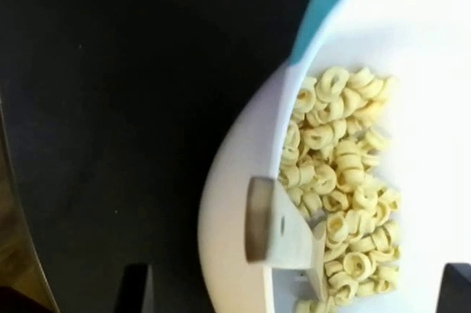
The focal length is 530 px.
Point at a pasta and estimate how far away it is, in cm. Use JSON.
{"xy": [336, 143], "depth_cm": 38.1}
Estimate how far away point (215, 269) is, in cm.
27.3
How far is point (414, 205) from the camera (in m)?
0.407
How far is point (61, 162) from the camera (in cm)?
31.7
